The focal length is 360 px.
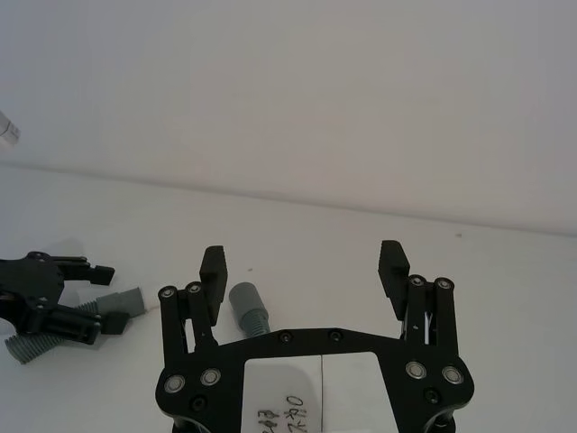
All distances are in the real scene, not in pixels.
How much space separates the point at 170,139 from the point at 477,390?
43.3 cm

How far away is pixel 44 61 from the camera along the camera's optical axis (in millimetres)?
440

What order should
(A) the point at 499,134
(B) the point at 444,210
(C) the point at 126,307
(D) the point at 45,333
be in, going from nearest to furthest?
(D) the point at 45,333 < (C) the point at 126,307 < (A) the point at 499,134 < (B) the point at 444,210

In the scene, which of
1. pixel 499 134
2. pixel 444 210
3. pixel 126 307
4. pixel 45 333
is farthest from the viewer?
pixel 444 210

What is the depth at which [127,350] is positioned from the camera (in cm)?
28.5

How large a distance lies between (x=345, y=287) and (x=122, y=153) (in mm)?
364

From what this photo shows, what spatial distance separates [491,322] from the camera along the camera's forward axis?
1.063 feet

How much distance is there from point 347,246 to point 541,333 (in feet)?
0.649

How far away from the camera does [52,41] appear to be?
42.3cm

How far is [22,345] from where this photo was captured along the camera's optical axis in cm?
27.1

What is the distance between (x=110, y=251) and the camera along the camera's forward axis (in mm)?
380

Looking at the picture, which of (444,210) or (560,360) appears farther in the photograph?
(444,210)

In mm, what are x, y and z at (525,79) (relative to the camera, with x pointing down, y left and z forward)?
(-135, -232, 346)

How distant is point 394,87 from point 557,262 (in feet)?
0.888

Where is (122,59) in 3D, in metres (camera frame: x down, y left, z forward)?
(-0.187, 0.201, 0.419)

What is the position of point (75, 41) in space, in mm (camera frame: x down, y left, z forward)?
(-209, 256, 417)

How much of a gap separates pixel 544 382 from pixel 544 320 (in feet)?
0.235

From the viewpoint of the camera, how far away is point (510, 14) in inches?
12.47

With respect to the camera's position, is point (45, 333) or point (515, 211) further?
point (515, 211)

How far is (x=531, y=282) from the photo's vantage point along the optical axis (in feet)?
1.209

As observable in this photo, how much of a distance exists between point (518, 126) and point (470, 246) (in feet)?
0.463

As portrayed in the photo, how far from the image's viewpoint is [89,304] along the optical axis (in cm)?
30.2
